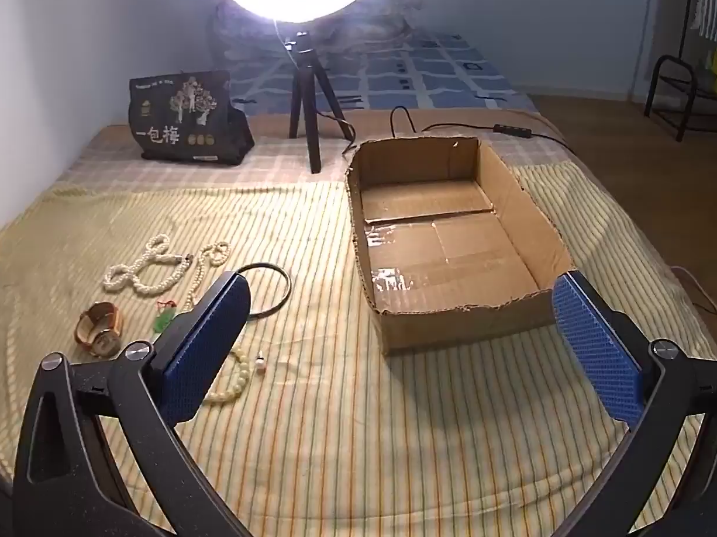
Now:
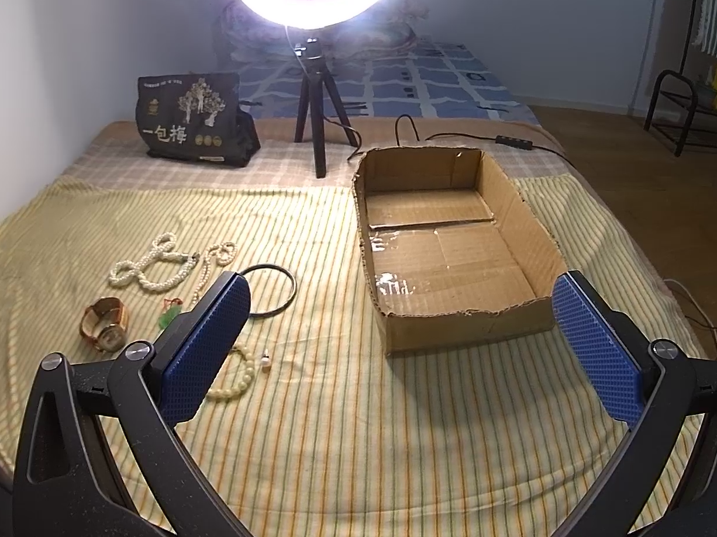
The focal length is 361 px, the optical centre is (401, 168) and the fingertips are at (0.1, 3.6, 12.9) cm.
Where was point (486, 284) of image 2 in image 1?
[487, 276]
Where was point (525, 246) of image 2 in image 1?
[526, 235]
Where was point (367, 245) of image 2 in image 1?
[362, 240]
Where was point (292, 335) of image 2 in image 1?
[287, 335]
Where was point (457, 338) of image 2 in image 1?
[457, 333]
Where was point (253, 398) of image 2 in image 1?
[248, 401]
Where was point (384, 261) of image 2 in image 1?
[381, 256]
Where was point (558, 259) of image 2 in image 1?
[561, 248]
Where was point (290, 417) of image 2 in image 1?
[286, 420]
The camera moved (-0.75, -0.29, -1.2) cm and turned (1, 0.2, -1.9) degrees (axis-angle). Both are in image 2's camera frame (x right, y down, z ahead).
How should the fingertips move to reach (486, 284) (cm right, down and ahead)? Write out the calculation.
In image 1: (487, 276)
Lens distortion: small
Corrected for the turn = (487, 276) rotated by (-1, -0.2, 1.9) degrees = (482, 286)
Parallax in x = 482 - 486 = -4 px, too small to triangulate
Estimated depth: about 34.2 cm
Right of the camera: about 8.5 cm
Down from the camera: about 11.6 cm
Offset = (right, down, depth) - fingertips = (8.5, 11.6, 34.2) - (0.1, 3.6, 12.9) = (8.4, 8.0, 21.3) cm
Is that point where the fingertips would close? no
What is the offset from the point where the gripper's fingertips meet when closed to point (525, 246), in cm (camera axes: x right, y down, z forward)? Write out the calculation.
In image 1: (526, 235)
Lens distortion: small
Corrected for the turn = (526, 235) rotated by (-1, -0.2, 1.9) degrees = (523, 246)
Parallax in x = 523 - 525 = -2 px, too small to triangulate
Estimated depth: about 36.0 cm
Right of the camera: about 13.1 cm
Down from the camera: about 8.2 cm
Offset = (right, down, depth) - fingertips = (13.1, 8.2, 36.0) - (0.1, 3.6, 12.9) = (13.0, 4.6, 23.1) cm
Is that point where the fingertips would close? no
